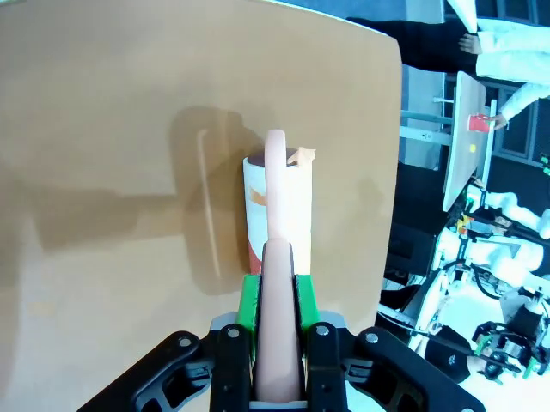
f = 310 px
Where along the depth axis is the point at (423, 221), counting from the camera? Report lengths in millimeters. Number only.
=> 1325
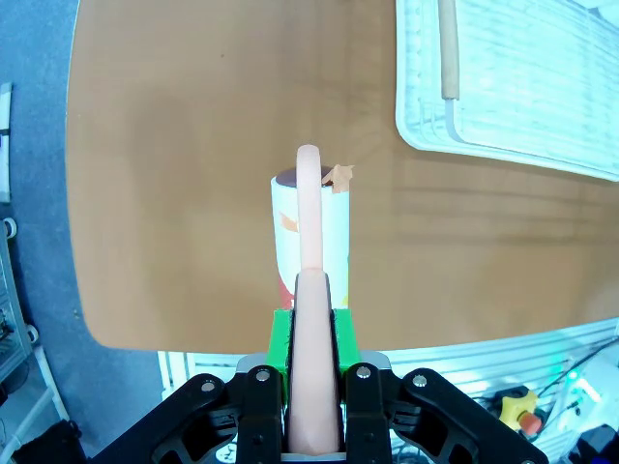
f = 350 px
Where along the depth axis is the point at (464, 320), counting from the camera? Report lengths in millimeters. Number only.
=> 420
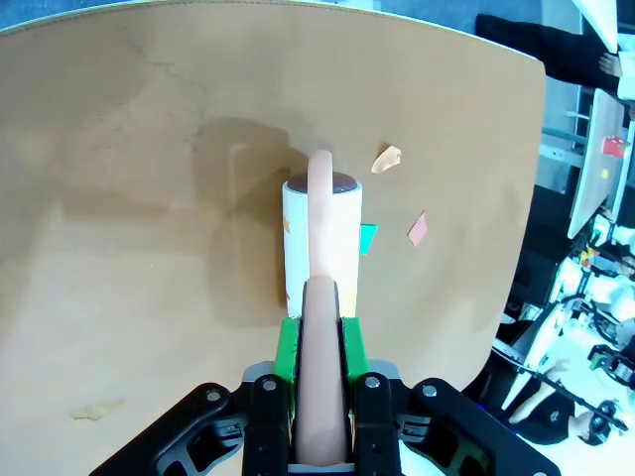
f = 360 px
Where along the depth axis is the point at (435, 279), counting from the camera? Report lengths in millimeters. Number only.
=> 369
